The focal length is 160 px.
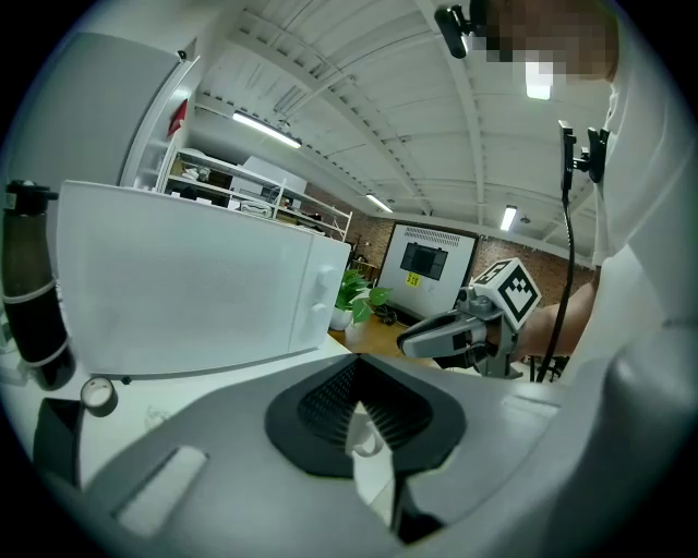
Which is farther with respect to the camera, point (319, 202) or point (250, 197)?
point (319, 202)

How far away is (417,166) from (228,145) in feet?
12.750

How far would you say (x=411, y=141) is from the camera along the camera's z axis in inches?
81.19

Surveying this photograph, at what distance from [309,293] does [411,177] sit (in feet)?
12.723

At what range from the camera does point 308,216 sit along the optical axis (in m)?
3.386

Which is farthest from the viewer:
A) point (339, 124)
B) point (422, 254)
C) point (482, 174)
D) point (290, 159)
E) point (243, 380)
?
point (290, 159)

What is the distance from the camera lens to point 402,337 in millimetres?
215

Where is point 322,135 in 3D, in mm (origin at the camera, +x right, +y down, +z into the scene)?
(-552, -2624, 2462)

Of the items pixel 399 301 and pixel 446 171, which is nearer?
pixel 399 301

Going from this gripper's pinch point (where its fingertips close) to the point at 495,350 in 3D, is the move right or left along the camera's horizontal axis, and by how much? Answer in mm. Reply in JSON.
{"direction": "right", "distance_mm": 177}

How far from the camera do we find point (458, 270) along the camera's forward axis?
0.627 metres

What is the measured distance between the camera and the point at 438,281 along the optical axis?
68.2 cm

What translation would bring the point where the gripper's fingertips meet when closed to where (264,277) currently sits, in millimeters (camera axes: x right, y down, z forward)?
(-137, -53, 116)

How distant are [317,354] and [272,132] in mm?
3092

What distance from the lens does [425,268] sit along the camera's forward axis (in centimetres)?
72.5

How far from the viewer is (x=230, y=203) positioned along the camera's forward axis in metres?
1.990

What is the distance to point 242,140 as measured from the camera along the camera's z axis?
235.2cm

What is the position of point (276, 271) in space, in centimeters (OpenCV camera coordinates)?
(-11.6, -0.8, 23.8)

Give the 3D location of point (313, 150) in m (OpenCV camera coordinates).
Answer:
(-0.844, -2.772, 3.033)

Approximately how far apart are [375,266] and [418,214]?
207.5 cm

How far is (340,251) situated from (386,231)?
15.226 feet

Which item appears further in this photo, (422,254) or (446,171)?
(446,171)

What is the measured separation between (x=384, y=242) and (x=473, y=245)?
13.703 feet

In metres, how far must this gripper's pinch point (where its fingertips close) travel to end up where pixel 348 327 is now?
0.499

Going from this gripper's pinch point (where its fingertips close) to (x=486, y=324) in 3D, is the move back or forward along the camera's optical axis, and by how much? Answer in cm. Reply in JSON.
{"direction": "forward", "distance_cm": 5.8}

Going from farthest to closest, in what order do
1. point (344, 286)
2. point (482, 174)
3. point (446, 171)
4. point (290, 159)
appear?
1. point (290, 159)
2. point (446, 171)
3. point (482, 174)
4. point (344, 286)

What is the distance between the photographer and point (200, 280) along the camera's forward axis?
162 millimetres
